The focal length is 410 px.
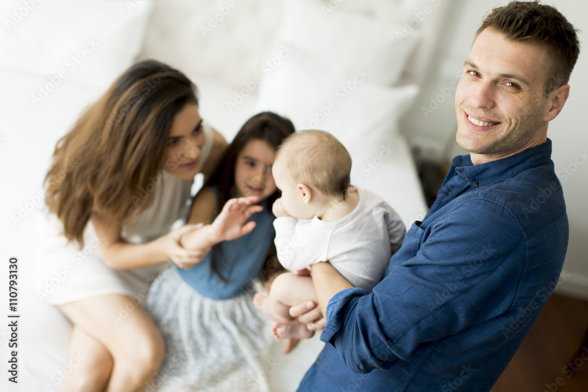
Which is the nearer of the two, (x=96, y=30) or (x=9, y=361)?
(x=9, y=361)

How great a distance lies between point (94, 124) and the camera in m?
1.39

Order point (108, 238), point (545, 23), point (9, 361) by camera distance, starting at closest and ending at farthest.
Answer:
point (545, 23) → point (9, 361) → point (108, 238)

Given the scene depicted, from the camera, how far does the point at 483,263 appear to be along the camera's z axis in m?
0.72

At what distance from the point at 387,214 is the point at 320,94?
1259 millimetres

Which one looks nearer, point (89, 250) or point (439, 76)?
point (89, 250)

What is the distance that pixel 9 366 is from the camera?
1.24 metres

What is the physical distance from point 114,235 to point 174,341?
1.44 feet

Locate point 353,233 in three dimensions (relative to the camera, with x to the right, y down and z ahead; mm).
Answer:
(155, 98, 1058)

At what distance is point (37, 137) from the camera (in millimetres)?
2129

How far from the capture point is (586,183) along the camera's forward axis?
153cm

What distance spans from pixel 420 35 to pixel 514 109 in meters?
1.83

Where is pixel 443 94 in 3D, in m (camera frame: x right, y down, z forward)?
(0.99, -0.67, 2.70)

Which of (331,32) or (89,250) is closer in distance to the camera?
(89,250)

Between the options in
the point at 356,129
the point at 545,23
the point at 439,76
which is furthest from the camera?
the point at 439,76

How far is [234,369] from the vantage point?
1396 mm

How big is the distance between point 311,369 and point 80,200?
95 centimetres

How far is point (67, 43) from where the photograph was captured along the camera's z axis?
243cm

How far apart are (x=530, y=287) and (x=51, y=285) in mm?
1514

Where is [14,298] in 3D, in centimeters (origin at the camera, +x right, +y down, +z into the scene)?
(-97, 36, 142)

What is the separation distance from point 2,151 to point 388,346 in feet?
6.83

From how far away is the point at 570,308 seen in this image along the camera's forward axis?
2.12m

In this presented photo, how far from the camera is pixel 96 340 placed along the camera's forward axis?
4.52ft
